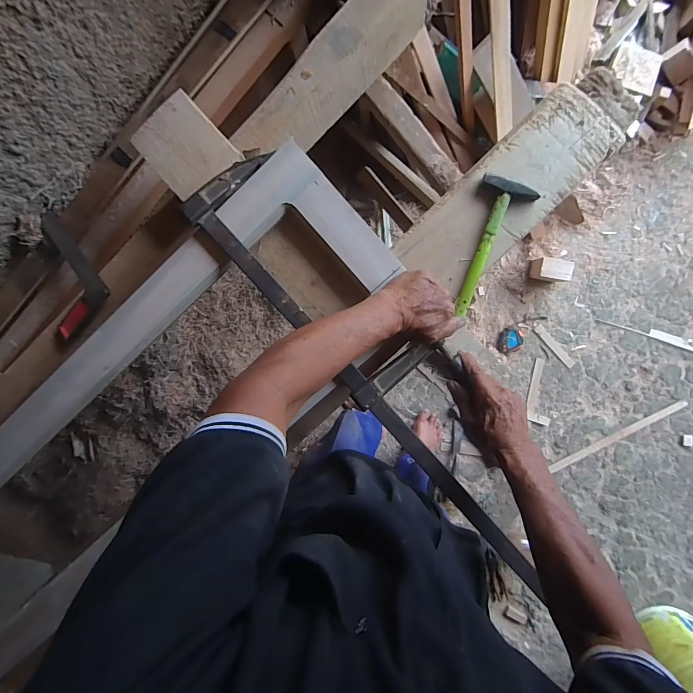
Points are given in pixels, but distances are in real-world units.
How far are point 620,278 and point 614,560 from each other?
0.959 meters

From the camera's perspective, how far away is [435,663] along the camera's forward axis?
0.223 m

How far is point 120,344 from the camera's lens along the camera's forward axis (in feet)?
1.894

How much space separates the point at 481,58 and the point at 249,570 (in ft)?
3.517

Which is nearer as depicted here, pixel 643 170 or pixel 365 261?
pixel 365 261

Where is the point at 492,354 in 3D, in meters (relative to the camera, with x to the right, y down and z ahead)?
(0.487, 0.026, 1.219)

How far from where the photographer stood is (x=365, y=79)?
676 millimetres

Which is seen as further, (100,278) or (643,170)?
(643,170)

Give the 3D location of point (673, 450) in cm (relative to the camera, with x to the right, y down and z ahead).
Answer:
(108.5, 34.5, 121.3)

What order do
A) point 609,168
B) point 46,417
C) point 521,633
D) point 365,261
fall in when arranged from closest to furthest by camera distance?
point 365,261, point 46,417, point 609,168, point 521,633

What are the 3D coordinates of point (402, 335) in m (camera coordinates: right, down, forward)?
(0.084, -0.017, 0.553)

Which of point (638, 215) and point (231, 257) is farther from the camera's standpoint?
point (638, 215)

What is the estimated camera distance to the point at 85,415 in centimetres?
113.4

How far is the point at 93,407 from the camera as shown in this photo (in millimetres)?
1129

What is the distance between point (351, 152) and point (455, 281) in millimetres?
737

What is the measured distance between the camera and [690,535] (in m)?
1.230

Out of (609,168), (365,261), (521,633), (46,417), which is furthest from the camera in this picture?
(521,633)

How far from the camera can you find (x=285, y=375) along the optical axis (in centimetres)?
34.6

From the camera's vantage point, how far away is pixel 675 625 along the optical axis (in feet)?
3.751

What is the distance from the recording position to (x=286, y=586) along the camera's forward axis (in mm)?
264

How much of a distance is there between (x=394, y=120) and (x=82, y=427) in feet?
4.078

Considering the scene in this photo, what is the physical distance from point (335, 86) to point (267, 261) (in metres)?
0.335

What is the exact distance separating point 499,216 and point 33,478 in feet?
5.142
